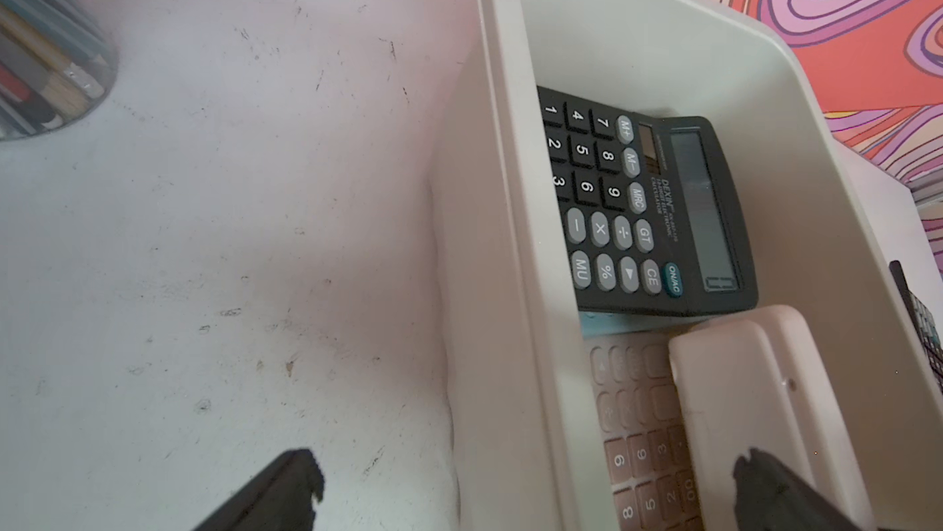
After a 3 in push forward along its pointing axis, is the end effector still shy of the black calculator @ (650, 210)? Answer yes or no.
yes

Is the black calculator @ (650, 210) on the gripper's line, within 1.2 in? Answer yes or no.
no

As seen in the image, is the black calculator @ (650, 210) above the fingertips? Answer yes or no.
yes

